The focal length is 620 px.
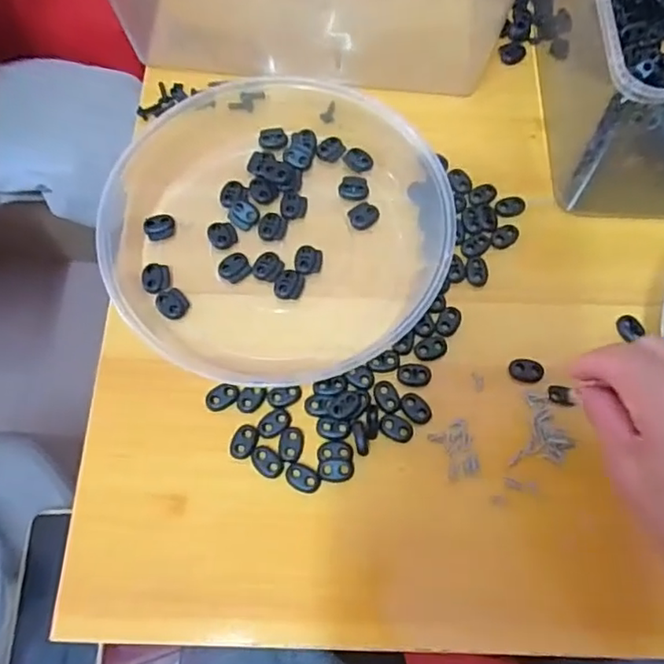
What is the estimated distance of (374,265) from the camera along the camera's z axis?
440 millimetres

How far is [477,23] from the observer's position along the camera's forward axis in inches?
20.53

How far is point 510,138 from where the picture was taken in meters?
0.482

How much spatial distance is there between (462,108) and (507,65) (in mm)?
57

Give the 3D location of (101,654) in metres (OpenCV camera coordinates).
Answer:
(-0.194, 0.271, 0.519)

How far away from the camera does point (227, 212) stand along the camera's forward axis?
446 mm

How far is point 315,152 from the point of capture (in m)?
0.467

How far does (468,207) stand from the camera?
45.1 centimetres

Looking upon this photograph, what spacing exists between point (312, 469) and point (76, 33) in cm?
76.5

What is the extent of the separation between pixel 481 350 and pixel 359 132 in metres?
0.193

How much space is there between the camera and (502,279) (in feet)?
1.420

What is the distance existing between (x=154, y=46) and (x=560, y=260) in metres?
0.360

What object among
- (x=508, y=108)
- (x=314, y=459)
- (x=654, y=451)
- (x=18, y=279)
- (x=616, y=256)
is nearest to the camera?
(x=654, y=451)

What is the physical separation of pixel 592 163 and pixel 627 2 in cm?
20.8

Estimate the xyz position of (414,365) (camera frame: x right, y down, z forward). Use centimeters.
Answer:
(5.4, 2.2, 40.8)

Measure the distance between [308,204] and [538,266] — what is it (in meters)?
0.170

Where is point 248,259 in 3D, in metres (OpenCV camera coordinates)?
(-0.059, -0.051, 0.432)

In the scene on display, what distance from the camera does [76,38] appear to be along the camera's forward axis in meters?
0.859

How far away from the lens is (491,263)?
438 millimetres

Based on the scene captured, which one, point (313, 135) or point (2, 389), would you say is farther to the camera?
point (2, 389)

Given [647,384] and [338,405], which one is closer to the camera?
[647,384]

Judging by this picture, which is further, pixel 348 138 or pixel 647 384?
pixel 348 138

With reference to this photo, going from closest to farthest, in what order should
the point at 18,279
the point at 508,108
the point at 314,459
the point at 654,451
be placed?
the point at 654,451 < the point at 314,459 < the point at 508,108 < the point at 18,279
